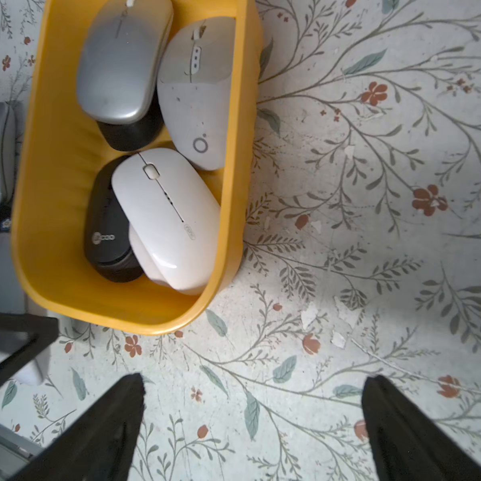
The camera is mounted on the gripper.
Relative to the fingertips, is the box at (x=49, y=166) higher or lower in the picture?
Higher.
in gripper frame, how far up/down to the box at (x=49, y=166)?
3.9 cm up.
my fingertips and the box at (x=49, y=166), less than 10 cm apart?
Nope.
